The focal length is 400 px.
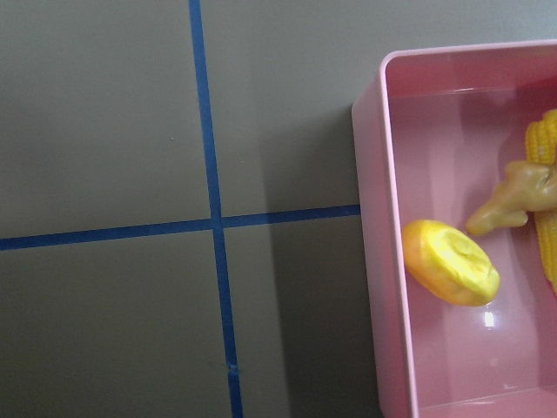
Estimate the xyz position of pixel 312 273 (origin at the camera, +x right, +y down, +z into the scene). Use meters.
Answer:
(0.031, 0.058, 0.378)

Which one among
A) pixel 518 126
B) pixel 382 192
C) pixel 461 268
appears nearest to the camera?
pixel 382 192

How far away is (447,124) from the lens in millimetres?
380

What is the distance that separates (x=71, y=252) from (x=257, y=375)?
0.658 ft

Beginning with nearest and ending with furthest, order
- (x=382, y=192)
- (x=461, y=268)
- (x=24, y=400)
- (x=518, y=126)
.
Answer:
1. (x=382, y=192)
2. (x=461, y=268)
3. (x=24, y=400)
4. (x=518, y=126)

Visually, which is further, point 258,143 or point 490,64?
point 258,143

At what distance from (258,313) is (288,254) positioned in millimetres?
62

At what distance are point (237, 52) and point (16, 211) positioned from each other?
0.238 metres

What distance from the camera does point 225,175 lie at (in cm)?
36.7

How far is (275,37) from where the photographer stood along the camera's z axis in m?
0.365

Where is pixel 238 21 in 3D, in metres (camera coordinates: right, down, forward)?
(-0.036, -0.170, 0.362)

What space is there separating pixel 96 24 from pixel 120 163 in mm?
121

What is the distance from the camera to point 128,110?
356 millimetres

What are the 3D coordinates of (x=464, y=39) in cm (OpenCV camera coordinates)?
(17.5, -16.3, 38.2)

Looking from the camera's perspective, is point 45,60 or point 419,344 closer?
point 45,60

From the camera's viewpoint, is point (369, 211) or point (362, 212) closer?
point (369, 211)

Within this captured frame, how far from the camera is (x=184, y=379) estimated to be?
371 mm

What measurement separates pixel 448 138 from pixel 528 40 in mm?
126

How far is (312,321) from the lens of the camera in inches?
14.96

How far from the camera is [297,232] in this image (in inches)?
14.77

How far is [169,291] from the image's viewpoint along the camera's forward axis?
36.6 cm

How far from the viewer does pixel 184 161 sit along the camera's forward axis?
0.363m

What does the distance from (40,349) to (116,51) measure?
0.888 feet
